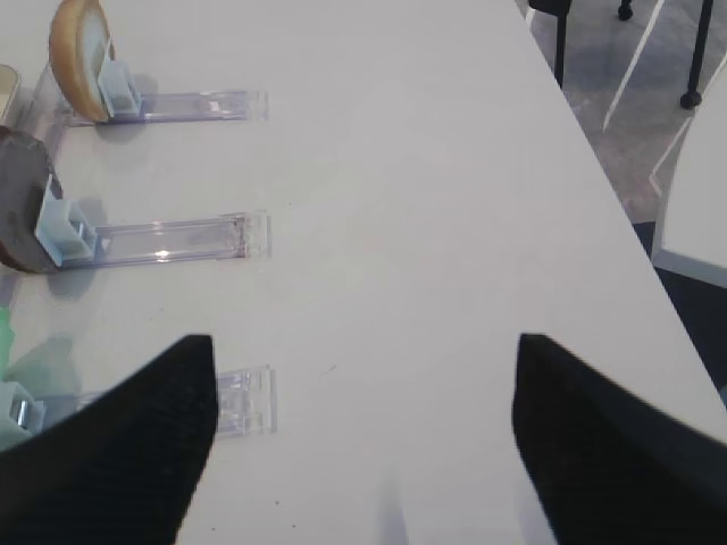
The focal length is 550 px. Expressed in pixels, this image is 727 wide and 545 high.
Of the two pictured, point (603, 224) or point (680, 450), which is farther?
point (603, 224)

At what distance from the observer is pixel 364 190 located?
0.430 m

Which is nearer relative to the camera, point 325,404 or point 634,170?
point 325,404

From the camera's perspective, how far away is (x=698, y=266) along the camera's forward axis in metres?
0.423

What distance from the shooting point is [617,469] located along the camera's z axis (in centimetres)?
7.8

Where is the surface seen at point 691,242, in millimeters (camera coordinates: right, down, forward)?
(248, -10, 428)

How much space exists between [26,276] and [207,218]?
123 millimetres

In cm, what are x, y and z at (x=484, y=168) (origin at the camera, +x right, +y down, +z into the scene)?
(9.5, -7.0, 44.7)

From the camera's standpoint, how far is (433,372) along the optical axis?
33.9 cm

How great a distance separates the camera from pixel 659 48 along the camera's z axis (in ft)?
6.409

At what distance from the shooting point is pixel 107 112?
17.40 inches

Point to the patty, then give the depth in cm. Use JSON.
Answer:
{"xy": [23, 199], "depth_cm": 33.5}

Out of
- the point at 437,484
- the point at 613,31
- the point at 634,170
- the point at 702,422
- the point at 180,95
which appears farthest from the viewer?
the point at 613,31

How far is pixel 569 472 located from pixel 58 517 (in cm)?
7.6

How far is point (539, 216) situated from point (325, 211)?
0.161 meters

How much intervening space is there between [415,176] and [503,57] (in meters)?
0.189

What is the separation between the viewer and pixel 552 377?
0.329 ft

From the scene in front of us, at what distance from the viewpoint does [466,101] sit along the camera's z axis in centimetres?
49.8
